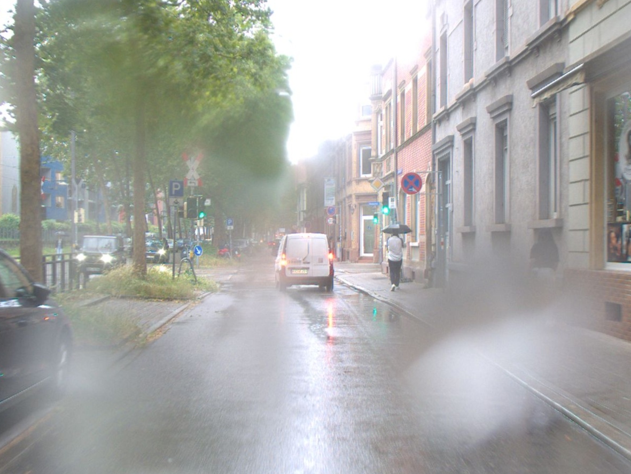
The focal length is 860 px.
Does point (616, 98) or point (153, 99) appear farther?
point (153, 99)

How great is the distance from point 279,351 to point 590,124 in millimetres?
5788

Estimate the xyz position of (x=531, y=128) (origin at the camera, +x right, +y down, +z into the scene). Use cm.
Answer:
(408, -196, 1634)

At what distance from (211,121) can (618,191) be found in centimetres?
4443

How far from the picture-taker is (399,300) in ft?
69.3

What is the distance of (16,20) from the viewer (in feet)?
40.1

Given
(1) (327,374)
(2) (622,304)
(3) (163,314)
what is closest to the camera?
(1) (327,374)

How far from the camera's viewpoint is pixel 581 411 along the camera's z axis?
8.01m

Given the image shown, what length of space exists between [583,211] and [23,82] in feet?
28.1

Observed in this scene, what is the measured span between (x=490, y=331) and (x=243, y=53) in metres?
13.6

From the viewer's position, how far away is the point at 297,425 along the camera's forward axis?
7222 mm

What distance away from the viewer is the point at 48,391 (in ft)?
25.8

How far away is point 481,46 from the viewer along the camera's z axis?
66.7 feet

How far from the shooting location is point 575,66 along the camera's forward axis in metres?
12.9

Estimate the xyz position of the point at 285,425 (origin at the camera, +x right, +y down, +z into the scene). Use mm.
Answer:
(-252, 1494, 7187)

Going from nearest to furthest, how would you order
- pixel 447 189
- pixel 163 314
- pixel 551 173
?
1. pixel 551 173
2. pixel 163 314
3. pixel 447 189

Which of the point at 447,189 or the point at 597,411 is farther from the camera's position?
the point at 447,189

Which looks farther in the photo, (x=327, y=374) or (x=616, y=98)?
(x=616, y=98)

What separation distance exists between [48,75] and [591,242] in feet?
27.9

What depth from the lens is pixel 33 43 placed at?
39.1 feet

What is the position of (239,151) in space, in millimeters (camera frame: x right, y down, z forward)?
(-5104, -5508, 58201)

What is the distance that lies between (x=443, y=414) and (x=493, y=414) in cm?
47

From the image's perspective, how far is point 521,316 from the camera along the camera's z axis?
13.8m
